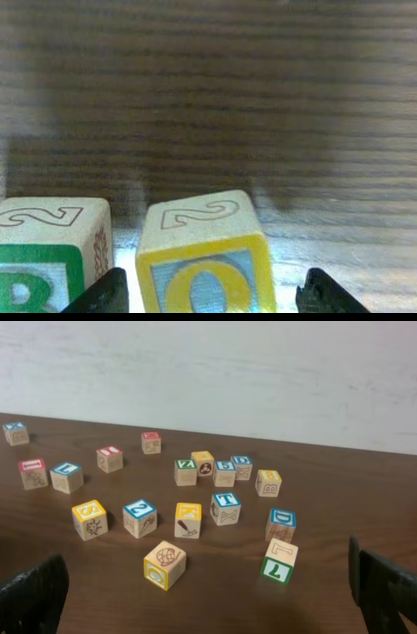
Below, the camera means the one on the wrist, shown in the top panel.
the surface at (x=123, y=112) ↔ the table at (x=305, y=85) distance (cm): 5.1
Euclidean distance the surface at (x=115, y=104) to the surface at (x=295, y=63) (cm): 5.1
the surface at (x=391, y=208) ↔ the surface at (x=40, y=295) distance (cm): 10.0
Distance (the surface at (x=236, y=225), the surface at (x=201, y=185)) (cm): 2.5
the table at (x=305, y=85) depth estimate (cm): 10.6
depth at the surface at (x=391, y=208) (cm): 11.7
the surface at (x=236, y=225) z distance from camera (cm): 9.0
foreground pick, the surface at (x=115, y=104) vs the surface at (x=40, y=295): surface at (x=40, y=295)
